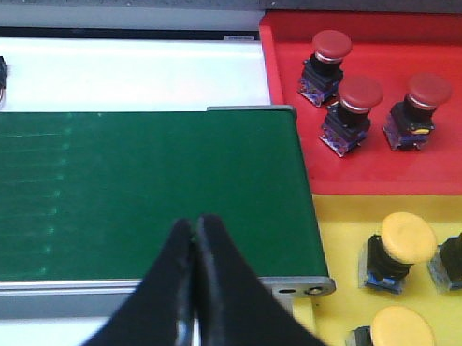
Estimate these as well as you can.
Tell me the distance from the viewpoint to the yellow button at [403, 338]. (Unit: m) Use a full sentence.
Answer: The yellow button at [403, 338] has a depth from the camera of 0.277 metres.
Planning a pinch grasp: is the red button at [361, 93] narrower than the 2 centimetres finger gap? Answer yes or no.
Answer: No.
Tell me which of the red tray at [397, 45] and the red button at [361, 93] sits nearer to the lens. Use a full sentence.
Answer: When the red tray at [397, 45] and the red button at [361, 93] are compared by distance to the camera, the closer is the red button.
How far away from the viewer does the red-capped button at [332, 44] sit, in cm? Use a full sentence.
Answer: In camera coordinates, the red-capped button at [332, 44] has a depth of 44.4 centimetres.
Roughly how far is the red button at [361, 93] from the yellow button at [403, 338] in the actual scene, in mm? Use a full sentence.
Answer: distance from the red button at [361, 93] to the yellow button at [403, 338] is roughly 201 millimetres
